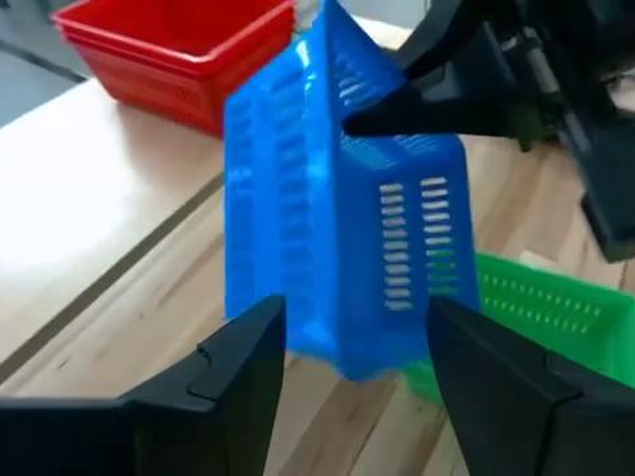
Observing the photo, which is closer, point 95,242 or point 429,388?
point 95,242

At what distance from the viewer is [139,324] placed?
399 millimetres

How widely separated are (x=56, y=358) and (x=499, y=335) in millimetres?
412

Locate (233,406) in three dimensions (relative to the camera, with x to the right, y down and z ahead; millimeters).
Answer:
(-12, 24, 61)

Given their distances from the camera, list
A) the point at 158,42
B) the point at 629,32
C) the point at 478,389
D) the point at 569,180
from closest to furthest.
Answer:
the point at 478,389 → the point at 629,32 → the point at 158,42 → the point at 569,180

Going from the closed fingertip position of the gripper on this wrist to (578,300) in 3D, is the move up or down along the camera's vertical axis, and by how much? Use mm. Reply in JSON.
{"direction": "down", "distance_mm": 29}

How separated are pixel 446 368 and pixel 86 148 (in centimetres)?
33.3

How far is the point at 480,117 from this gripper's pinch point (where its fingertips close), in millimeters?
107

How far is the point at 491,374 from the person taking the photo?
7.4cm

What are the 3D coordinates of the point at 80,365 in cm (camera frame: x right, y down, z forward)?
(-20.8, 11.2, 37.6)

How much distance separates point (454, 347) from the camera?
0.289 ft

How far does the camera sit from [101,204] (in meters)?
0.293

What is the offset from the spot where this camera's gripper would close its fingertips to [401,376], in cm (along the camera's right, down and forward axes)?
(5.7, 9.4, 24.2)

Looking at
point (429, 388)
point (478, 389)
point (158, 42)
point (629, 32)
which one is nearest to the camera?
point (478, 389)

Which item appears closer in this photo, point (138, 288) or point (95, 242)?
point (95, 242)

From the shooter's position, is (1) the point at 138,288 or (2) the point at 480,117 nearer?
(2) the point at 480,117

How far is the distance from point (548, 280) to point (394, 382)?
14.5cm

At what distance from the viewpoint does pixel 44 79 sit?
7.198ft

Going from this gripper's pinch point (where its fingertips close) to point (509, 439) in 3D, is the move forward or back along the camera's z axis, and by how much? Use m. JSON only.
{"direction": "back", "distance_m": 0.040}

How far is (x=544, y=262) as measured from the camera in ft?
1.362

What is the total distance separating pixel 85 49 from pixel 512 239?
1.380 feet

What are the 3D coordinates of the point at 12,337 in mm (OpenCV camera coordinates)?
(-163, 54, 230)

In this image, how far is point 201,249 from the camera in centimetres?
45.3

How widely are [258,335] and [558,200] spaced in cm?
48.0

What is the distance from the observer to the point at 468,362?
82 mm

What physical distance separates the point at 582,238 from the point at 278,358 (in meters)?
0.439

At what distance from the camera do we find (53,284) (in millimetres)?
251
